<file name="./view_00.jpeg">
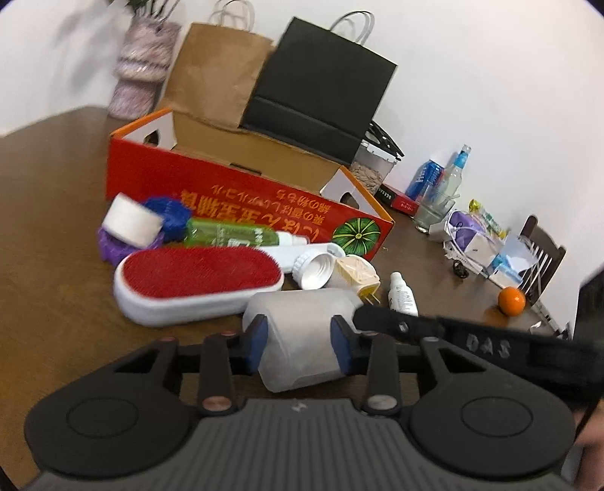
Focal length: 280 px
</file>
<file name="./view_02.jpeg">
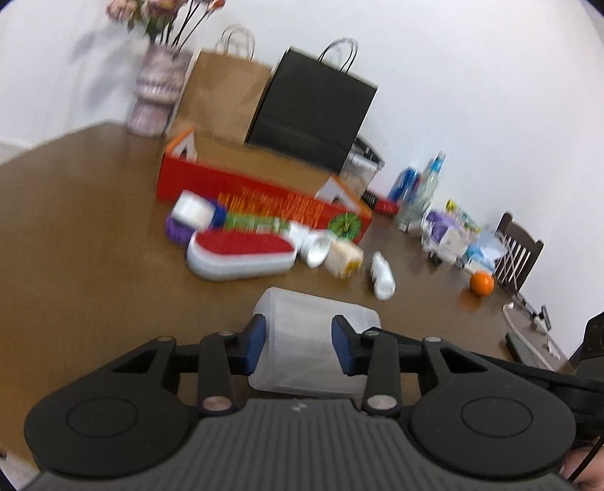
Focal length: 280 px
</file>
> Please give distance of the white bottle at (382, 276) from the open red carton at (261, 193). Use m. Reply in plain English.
As the crow flies, the white bottle at (382, 276) to the open red carton at (261, 193) is 0.206 m.
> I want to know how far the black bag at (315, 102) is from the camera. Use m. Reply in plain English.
By my estimate, the black bag at (315, 102) is 0.639 m from the camera.
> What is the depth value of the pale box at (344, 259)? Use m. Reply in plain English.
Seen from the camera, the pale box at (344, 259) lies at a depth of 0.379 m.
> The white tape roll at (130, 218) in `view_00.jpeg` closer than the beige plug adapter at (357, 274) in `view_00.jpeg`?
yes
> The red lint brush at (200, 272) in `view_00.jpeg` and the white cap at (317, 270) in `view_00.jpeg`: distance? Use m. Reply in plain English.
The direct distance between the red lint brush at (200, 272) in `view_00.jpeg` and the white cap at (317, 270) in `view_00.jpeg` works out to 0.124 m.
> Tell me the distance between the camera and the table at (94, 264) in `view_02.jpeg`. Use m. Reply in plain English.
From the lens, the table at (94, 264) in `view_02.jpeg` is about 0.212 m away.
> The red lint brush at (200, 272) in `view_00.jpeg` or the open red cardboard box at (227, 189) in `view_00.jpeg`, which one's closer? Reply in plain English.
Comparing the open red cardboard box at (227, 189) in `view_00.jpeg` with the red lint brush at (200, 272) in `view_00.jpeg`, the nearer to the camera is the red lint brush.
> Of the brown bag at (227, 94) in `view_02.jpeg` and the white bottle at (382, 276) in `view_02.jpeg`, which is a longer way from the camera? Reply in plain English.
Comparing the white bottle at (382, 276) in `view_02.jpeg` and the brown bag at (227, 94) in `view_02.jpeg`, the more distant object is the brown bag.
